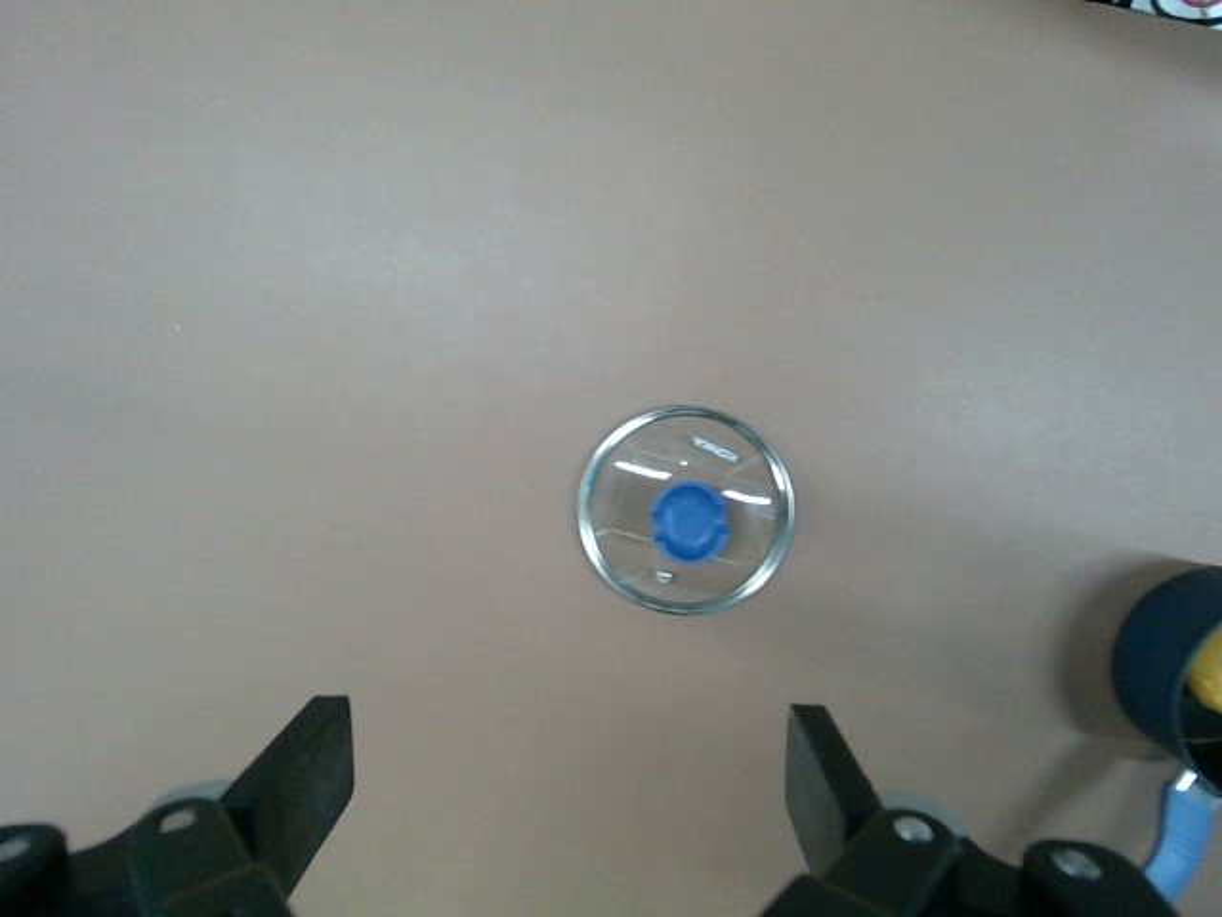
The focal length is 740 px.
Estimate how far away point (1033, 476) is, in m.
0.60
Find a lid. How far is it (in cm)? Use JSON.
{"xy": [686, 509], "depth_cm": 55.1}
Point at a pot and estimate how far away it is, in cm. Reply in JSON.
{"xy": [1156, 660], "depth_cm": 55.4}
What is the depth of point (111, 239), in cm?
59.4
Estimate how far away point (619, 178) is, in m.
0.58
